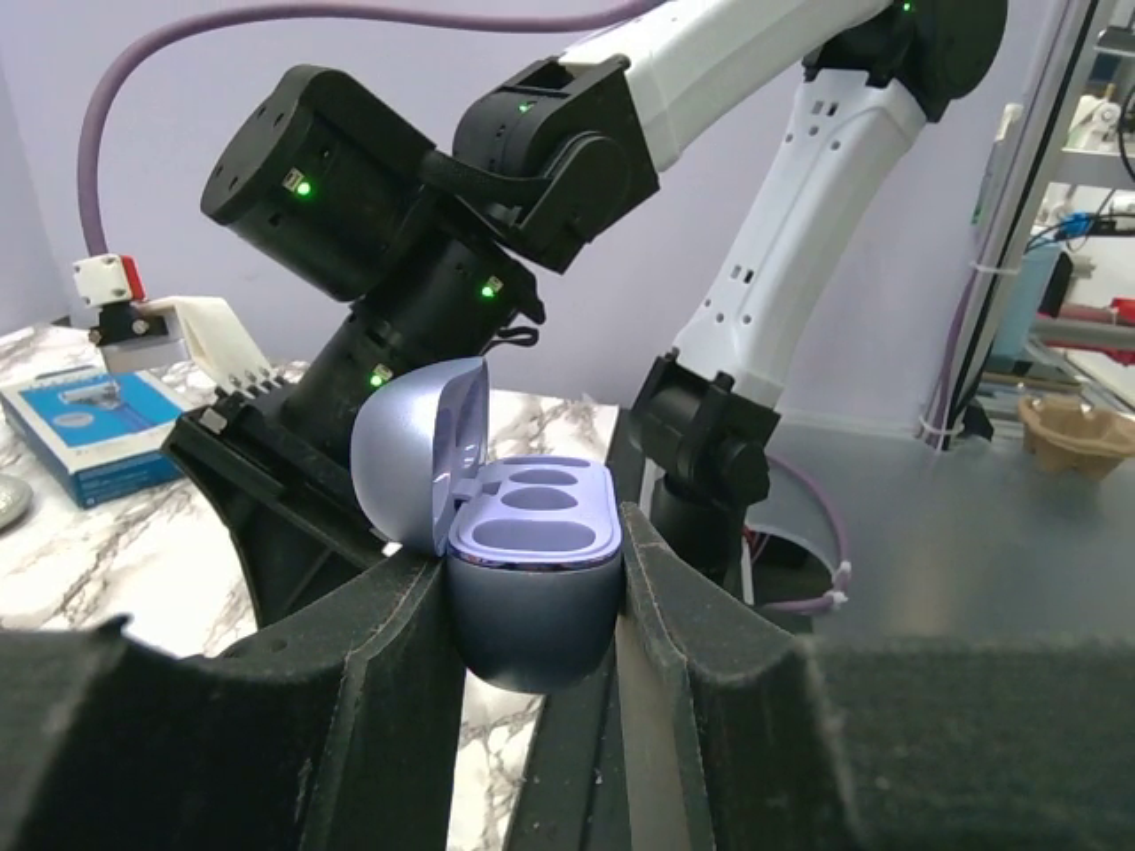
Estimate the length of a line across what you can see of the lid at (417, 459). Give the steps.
Real size ≈ 2.8 cm
Endpoints: (415, 547), (421, 368)
Size in the image = sqrt((421 - 415)^2 + (547 - 368)^2) = 179 px
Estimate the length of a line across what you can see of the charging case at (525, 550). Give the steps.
Real size ≈ 5.3 cm
Endpoints: (408, 374), (600, 662)
Size in the image = sqrt((600 - 408)^2 + (662 - 374)^2) = 346 px
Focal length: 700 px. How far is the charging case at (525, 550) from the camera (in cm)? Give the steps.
Depth = focal length * real size / size in the image = 700 * 5.3 / 346 = 10.7 cm
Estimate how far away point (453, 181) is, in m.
0.263
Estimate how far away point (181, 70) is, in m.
0.700
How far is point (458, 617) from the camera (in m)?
0.104
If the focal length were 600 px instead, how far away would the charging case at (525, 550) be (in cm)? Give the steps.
Depth = focal length * real size / size in the image = 600 * 5.3 / 346 = 9.2 cm
